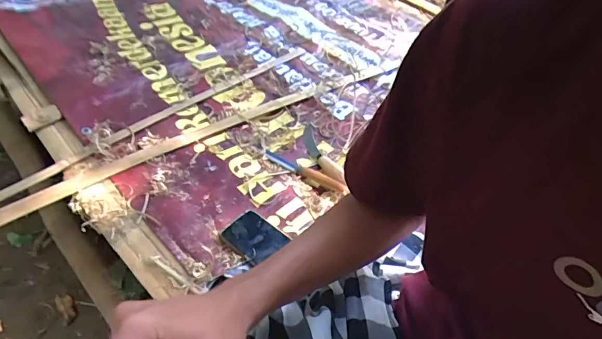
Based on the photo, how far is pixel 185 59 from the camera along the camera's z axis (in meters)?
1.061

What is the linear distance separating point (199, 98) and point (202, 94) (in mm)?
12

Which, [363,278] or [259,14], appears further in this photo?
[259,14]

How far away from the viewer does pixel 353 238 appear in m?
0.383

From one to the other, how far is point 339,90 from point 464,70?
730mm

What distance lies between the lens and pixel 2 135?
1.293 m

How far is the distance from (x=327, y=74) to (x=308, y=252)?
0.756 meters

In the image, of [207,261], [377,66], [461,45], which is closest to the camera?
[461,45]

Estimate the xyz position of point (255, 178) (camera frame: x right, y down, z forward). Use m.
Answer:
(-0.085, 0.017, 0.775)

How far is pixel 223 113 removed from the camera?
891 mm

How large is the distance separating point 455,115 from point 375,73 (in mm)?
819

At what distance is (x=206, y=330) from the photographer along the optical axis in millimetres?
259

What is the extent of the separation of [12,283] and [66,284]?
149mm

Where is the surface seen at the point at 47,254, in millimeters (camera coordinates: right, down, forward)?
(-701, 235, 1141)

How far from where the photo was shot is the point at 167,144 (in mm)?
822

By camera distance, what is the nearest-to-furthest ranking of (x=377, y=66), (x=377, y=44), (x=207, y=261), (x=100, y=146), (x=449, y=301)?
(x=449, y=301)
(x=207, y=261)
(x=100, y=146)
(x=377, y=66)
(x=377, y=44)

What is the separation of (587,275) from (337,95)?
0.764m

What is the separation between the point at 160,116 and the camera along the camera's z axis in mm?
884

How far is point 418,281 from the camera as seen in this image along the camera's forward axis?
461 mm

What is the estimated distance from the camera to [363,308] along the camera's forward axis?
40.8 cm

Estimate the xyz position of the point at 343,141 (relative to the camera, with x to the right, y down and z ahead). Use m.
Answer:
(0.086, -0.057, 0.829)

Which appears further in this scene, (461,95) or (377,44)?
(377,44)

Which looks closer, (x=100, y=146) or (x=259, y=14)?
(x=100, y=146)
